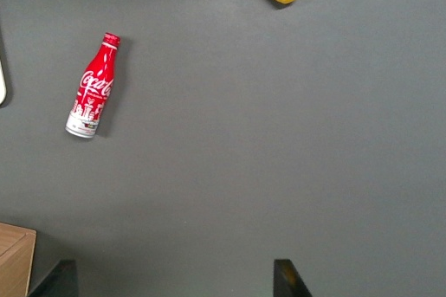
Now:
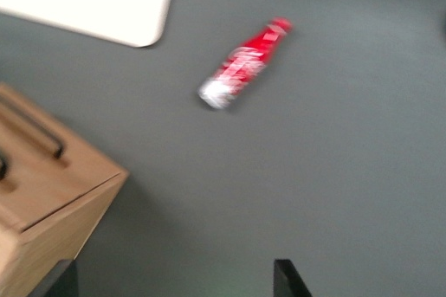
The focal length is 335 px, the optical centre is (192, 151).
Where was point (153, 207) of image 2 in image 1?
[74, 253]
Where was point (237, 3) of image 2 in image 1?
[67, 33]
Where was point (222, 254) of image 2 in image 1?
[157, 270]
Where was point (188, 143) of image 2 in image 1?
[79, 179]
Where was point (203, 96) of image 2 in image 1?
[73, 131]
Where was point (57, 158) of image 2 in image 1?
out of view
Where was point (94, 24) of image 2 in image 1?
out of view
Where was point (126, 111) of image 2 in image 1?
[8, 173]
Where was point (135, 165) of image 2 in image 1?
[40, 221]
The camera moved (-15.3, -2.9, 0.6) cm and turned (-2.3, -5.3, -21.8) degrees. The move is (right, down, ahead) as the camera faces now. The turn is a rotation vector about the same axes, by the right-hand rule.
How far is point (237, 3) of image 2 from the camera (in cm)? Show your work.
In image 1: (67, 33)
Lens distortion: small
With the camera's turn undone = (67, 33) rotated by (2.3, 5.3, 21.8) degrees = (153, -11)
Disparity in x = 153 − 237 = -84 px
Pixels from centre = 153 − 192 = -39 px
Depth = (focal length × move right − pixels from centre × move ahead) / disparity = (335 × (-15.3) − (-39) × 0.6) / (-84) = (-5125.5 − (-23.4)) / (-84) = -5102.1 / (-84) = 60.7 cm
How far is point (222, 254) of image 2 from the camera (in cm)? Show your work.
In image 1: (157, 270)
Lens distortion: small
With the camera's turn undone = (157, 270) rotated by (2.3, 5.3, 21.8) degrees = (149, 239)
Disparity in x = 149 − 222 = -73 px
Pixels from centre = 149 − 192 = -43 px
Depth = (focal length × move right − pixels from centre × move ahead) / disparity = (335 × (-15.3) − (-43) × 0.6) / (-73) = (-5125.5 − (-25.8)) / (-73) = -5099.7 / (-73) = 69.9 cm
